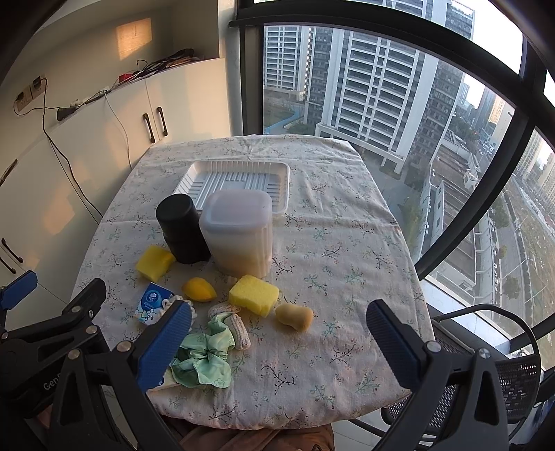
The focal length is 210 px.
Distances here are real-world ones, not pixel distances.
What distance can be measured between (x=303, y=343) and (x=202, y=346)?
15.4 cm

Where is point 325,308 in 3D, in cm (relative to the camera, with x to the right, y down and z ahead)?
(8.1, 11.6, 34.6)

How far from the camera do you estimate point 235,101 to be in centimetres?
87.1

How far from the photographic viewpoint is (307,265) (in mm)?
396

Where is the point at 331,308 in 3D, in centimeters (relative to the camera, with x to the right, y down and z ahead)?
(9.2, 11.6, 34.7)

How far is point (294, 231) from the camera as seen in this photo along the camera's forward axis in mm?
445

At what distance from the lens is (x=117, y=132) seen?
504 millimetres

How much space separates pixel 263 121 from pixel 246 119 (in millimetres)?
121

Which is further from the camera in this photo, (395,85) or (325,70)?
(325,70)

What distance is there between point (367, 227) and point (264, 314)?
307 millimetres

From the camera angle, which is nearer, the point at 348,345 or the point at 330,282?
the point at 348,345

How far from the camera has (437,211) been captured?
2.529 ft

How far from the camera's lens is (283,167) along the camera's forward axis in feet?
1.783

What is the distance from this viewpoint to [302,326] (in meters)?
0.301

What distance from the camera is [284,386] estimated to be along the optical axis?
10.44 inches

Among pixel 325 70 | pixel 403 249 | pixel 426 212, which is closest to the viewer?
pixel 403 249

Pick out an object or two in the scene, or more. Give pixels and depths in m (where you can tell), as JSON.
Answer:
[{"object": "black cylinder", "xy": [184, 232], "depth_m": 0.333}, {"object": "lidded translucent container", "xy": [239, 232], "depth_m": 0.292}, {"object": "yellow teardrop sponge", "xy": [198, 289], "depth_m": 0.327}, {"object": "mesh chair", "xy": [503, 375]}, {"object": "white ribbed tray", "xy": [236, 180], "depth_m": 0.538}, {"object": "tan gourd-shaped sponge", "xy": [294, 316], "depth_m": 0.305}]

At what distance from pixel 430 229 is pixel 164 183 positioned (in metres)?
1.122
